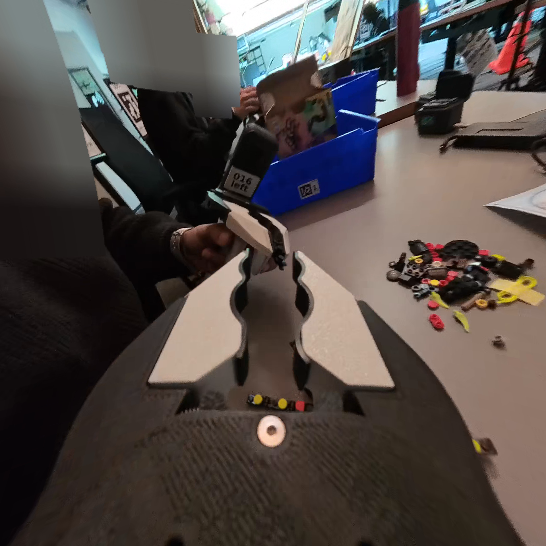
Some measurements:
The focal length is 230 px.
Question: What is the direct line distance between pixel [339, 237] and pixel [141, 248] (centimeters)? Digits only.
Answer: 30.2

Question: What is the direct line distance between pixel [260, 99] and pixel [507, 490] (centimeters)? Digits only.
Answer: 63.0

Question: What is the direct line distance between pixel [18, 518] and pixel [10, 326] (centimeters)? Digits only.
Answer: 12.4

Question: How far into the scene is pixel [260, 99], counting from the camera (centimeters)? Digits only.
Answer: 48.7

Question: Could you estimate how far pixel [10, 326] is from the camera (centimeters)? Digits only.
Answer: 16.6

